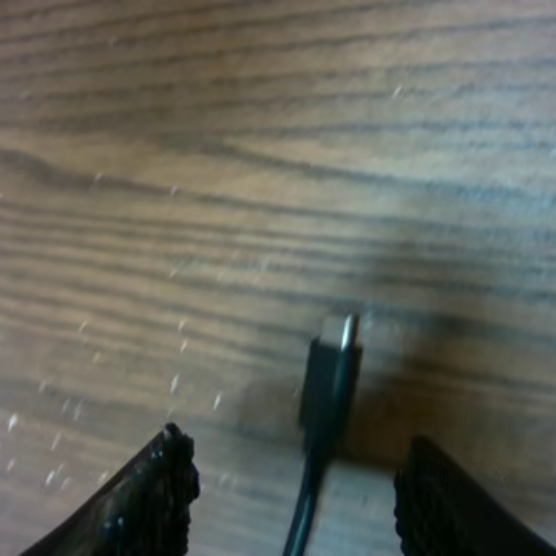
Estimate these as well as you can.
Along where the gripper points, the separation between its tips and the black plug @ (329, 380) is 1 in.
